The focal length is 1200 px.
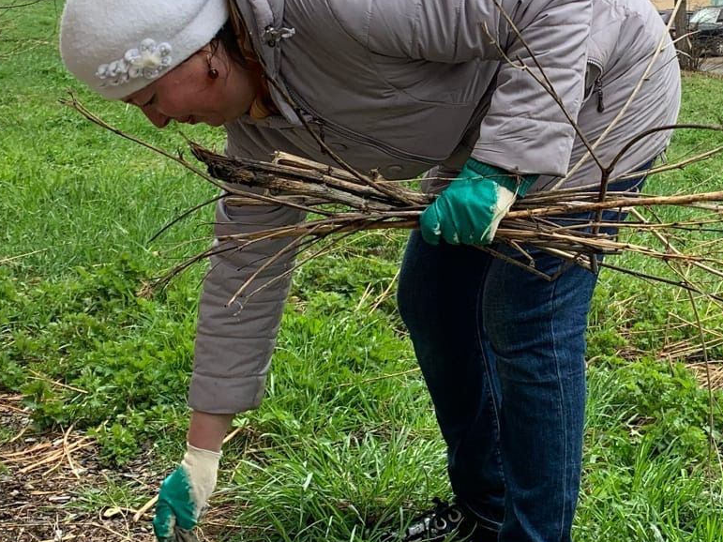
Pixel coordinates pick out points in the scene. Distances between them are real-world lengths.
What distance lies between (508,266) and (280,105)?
53 cm

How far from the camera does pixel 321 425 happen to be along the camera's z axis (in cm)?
354

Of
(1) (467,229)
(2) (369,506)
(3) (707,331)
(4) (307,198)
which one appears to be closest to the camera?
(1) (467,229)

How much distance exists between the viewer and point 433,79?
2.26m

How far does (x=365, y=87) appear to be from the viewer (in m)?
2.27

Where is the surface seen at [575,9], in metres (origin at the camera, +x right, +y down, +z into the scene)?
(0.38, -0.46, 2.08)

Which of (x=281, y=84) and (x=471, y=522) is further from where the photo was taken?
(x=471, y=522)

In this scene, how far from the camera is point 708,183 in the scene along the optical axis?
308 inches

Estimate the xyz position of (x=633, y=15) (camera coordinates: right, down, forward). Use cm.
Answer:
(53, -50, 228)

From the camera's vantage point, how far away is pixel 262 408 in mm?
3624

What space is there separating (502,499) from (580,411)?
0.52 meters

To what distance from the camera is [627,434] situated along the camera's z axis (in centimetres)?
342

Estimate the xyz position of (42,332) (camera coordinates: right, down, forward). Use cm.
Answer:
(-109, 20, 450)

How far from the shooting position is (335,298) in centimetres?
472

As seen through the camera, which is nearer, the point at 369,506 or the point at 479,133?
the point at 479,133

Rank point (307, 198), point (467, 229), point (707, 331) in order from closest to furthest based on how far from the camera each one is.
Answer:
point (467, 229)
point (307, 198)
point (707, 331)

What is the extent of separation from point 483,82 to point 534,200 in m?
0.25

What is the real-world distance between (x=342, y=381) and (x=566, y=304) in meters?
1.64

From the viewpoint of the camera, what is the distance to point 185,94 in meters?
2.21

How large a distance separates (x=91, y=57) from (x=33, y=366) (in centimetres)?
231

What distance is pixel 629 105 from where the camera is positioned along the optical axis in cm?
225

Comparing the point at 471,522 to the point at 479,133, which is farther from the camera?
the point at 471,522

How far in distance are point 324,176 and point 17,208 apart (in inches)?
168
